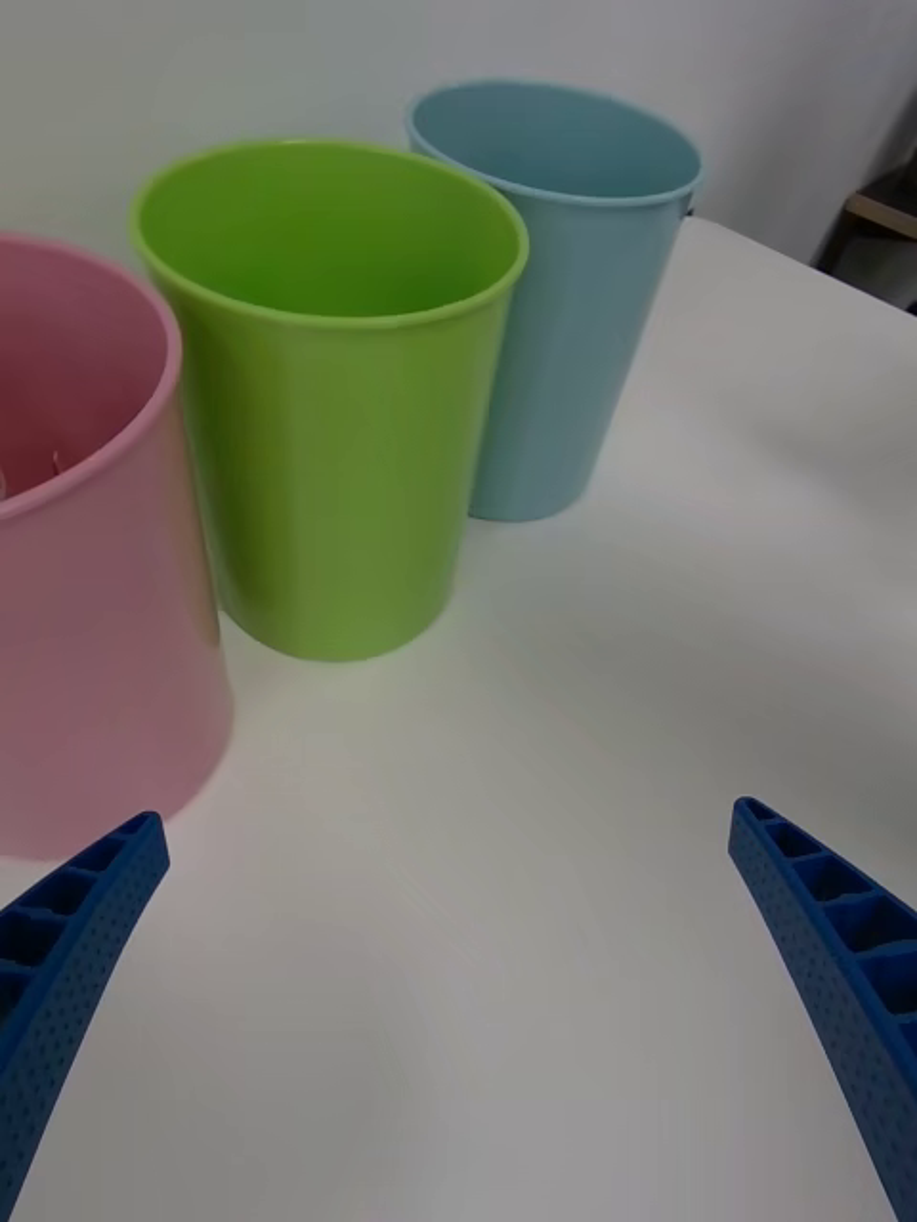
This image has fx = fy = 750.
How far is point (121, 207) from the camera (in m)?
0.413
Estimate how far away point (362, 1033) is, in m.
0.322
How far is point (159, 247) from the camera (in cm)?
32.2
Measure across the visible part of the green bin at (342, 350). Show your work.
Real size ≈ 25.7 cm
Opposite edges: (307, 143), (425, 627)
Size in pixels = √((425 - 307)² + (627 - 143)²) = 498 px
